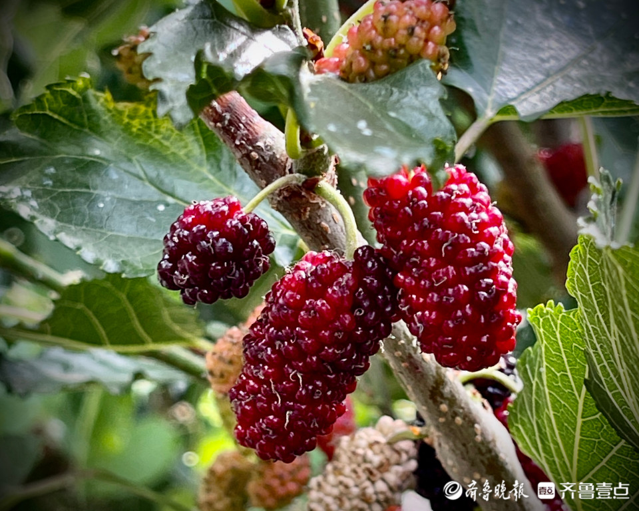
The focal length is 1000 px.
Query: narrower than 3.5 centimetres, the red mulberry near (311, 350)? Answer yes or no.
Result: Yes.
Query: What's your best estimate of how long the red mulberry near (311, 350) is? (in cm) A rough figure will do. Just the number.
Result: 3
